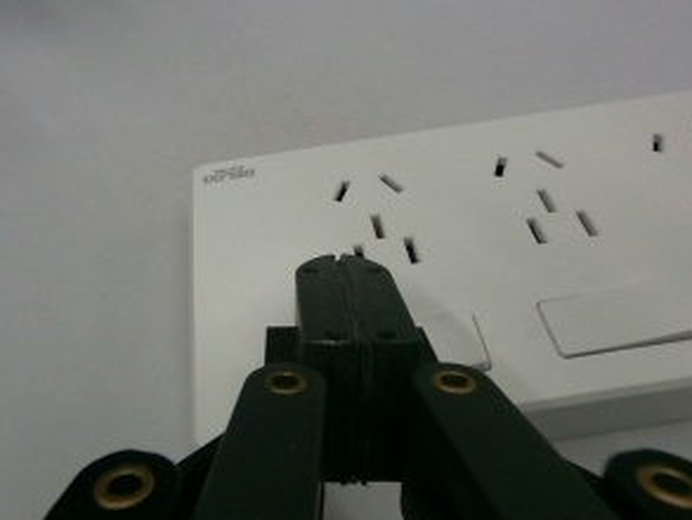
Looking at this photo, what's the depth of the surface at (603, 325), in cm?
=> I'd estimate 11.5 centimeters.
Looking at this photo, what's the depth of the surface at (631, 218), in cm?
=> I'd estimate 13.3 centimeters.
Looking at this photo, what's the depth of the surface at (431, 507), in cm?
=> I'd estimate 6.9 centimeters.
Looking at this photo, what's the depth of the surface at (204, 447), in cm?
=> I'd estimate 6.6 centimeters.
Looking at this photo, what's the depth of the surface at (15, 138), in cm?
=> I'd estimate 19.3 centimeters.
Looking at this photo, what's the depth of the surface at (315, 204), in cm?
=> I'd estimate 13.8 centimeters.
